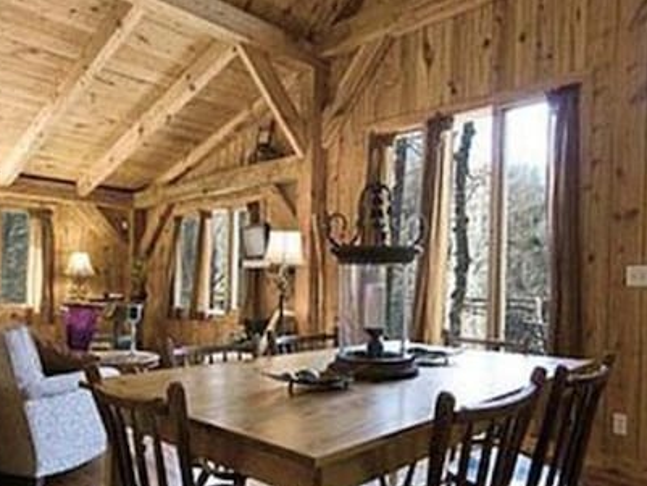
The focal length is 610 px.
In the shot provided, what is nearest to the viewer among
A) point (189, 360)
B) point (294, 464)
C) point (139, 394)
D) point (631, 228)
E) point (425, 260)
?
point (294, 464)

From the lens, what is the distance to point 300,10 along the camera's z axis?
5.41m

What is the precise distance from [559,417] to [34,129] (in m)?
5.87

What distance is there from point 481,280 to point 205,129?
383cm

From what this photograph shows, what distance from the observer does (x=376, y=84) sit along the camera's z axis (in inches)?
206

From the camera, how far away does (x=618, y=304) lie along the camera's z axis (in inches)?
142

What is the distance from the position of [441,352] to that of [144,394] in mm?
1481

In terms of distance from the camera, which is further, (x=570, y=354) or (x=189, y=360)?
(x=570, y=354)

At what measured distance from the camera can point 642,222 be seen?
3.50m

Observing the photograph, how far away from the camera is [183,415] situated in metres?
1.49

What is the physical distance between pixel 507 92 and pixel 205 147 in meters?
3.98

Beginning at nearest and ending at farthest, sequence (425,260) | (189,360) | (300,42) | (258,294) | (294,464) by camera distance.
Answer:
(294,464) → (189,360) → (425,260) → (300,42) → (258,294)

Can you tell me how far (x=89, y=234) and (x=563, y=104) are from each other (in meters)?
6.44

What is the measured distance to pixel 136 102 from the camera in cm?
627

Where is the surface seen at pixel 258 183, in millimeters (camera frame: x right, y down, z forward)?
(-674, -619, 6457)

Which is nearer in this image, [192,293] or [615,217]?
[615,217]

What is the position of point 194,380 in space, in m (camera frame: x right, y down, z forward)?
(-0.47, 0.50, 2.20)

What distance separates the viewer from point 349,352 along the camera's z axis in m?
2.45

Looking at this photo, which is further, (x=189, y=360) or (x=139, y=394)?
(x=189, y=360)

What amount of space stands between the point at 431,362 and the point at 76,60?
4.40 meters

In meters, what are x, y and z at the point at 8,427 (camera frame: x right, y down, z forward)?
(-1.61, 0.94, 3.12)

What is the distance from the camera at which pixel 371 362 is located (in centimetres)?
229

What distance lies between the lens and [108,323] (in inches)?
312
